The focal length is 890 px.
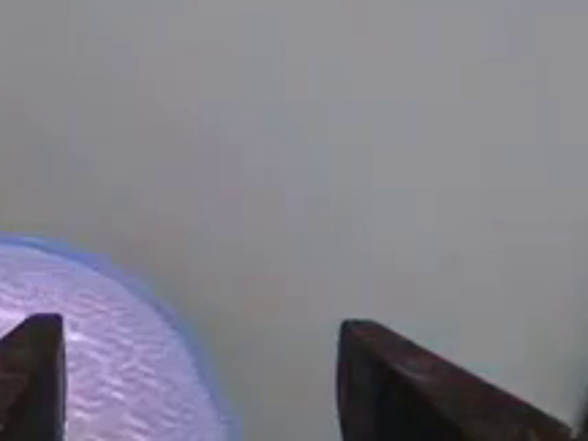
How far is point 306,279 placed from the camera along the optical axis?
271 mm

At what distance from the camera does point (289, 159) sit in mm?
269

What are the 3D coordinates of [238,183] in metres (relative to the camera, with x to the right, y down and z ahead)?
(-0.018, -0.011, 0.266)

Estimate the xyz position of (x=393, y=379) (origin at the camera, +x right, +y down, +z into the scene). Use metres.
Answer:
(0.009, 0.015, 0.089)

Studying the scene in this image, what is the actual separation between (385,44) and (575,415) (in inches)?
4.94

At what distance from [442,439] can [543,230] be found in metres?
0.215

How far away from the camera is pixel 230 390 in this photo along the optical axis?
10.55 inches

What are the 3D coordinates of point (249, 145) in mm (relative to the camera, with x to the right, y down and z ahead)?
(-14, -22, 267)

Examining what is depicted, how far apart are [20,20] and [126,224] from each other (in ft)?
0.225

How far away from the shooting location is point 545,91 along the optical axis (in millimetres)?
284

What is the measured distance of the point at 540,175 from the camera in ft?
0.935

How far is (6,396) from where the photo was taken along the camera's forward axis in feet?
0.255

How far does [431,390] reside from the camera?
0.086 m

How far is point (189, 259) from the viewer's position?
264 millimetres

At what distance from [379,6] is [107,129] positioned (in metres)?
0.089

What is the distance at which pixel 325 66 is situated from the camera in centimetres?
27.0

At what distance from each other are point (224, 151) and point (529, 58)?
0.096m
